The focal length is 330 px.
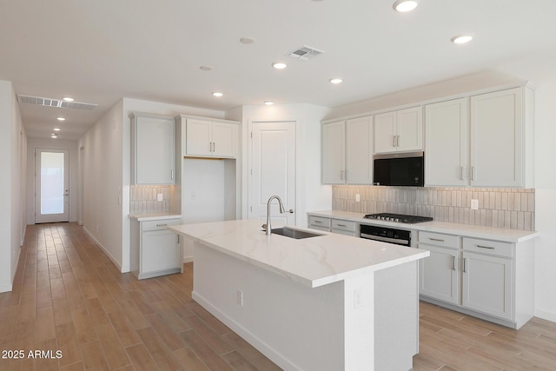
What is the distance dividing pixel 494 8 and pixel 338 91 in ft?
7.49

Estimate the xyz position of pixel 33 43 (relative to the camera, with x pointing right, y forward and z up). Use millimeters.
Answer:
(-2105, 2846, 1219)

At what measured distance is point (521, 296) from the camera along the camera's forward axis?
3.11 meters

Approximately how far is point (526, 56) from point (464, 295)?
234cm

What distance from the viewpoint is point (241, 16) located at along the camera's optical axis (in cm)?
235

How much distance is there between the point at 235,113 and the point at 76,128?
4.51 meters

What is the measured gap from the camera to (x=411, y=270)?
94.5 inches

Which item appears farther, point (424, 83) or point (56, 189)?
point (56, 189)

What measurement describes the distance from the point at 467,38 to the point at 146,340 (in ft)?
12.1

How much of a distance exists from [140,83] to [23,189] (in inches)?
203

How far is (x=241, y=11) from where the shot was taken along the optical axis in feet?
7.51

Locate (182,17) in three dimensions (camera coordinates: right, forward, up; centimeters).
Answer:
(-69, 238, 121)

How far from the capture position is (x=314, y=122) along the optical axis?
522cm

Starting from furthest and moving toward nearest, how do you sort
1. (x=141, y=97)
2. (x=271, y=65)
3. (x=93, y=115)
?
(x=93, y=115) > (x=141, y=97) > (x=271, y=65)

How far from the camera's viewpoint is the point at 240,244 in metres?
2.55

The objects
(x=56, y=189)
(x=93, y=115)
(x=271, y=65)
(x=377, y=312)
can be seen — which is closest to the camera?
(x=377, y=312)

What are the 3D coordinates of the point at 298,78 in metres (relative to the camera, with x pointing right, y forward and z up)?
(0.24, 3.83, 1.24)

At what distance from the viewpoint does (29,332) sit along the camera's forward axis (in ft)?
9.80

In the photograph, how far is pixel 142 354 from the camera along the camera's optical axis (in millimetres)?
2637

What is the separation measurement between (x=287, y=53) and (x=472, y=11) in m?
1.46

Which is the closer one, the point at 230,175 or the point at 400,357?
the point at 400,357

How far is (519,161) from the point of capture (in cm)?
312
